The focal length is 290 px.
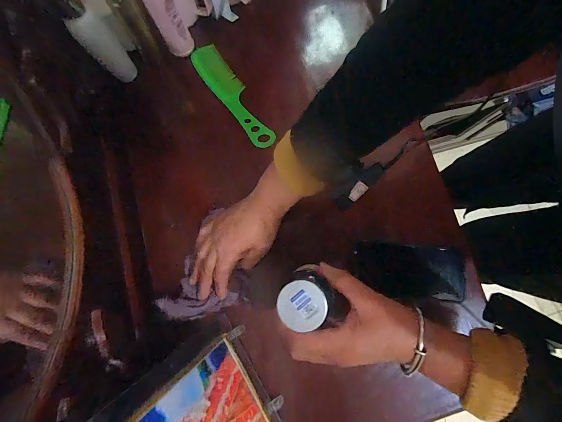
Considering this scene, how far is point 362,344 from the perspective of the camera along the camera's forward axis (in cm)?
27.7

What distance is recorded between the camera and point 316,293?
275mm

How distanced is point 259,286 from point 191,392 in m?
0.155

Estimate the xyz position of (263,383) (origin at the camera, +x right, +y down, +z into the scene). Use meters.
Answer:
(-0.023, 0.235, 0.413)

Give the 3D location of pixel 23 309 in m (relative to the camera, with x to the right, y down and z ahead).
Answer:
(-0.329, 0.124, 0.388)

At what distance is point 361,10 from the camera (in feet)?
2.352

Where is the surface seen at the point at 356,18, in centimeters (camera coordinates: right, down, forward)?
(19.8, -50.3, 72.4)

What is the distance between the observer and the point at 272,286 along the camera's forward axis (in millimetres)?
455

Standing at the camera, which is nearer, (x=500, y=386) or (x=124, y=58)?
(x=500, y=386)

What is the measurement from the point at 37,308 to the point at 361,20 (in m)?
0.883

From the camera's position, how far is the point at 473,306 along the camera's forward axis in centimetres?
41.6

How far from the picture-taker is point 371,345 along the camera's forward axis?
0.907ft

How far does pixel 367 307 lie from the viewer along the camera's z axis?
0.943ft

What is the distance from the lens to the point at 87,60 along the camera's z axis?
1.366 feet

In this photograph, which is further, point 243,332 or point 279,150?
point 243,332

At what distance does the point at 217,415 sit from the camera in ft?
1.101

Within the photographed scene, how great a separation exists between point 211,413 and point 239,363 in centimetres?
6.9

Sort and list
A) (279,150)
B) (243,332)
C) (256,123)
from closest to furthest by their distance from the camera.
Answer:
1. (279,150)
2. (243,332)
3. (256,123)

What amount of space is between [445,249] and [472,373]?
0.231 m

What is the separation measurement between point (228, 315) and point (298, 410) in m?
0.162

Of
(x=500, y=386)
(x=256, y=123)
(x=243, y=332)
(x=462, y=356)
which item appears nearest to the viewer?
(x=500, y=386)

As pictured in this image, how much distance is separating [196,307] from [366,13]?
2.595ft

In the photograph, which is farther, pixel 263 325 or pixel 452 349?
pixel 263 325
